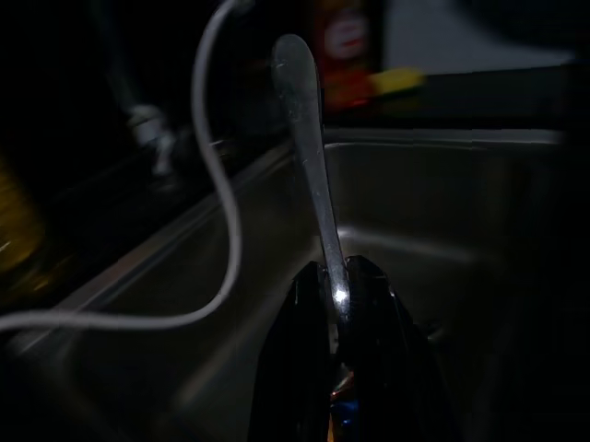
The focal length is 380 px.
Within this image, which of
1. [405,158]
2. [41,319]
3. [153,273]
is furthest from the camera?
[405,158]

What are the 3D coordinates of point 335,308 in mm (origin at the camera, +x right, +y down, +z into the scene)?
(9, 21, 91)

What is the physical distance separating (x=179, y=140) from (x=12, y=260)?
0.21 metres

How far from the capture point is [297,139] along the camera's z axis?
105mm

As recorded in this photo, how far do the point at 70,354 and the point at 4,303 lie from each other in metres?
0.09

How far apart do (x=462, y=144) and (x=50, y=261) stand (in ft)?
1.72

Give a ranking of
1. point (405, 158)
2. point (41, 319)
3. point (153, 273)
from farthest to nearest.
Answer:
point (405, 158) → point (153, 273) → point (41, 319)

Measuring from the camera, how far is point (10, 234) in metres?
0.35

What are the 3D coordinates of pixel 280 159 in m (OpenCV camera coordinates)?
(-0.028, -0.097, 0.589)

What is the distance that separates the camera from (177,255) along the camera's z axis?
45.2 centimetres

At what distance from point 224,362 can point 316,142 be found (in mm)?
445

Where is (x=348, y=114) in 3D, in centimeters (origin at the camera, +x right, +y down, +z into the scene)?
(8.3, -17.9, 62.7)

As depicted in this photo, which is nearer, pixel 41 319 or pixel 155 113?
pixel 41 319

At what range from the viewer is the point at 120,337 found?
1.220 feet

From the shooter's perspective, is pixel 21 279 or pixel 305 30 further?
pixel 305 30

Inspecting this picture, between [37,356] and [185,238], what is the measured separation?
0.19 metres

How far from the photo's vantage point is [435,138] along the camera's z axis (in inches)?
21.15

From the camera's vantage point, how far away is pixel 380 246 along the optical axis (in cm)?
62.8

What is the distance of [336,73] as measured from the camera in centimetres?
60.7

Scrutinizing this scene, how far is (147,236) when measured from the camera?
1.425 ft

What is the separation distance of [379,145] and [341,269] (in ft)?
1.64

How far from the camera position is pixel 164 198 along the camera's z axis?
1.592 feet
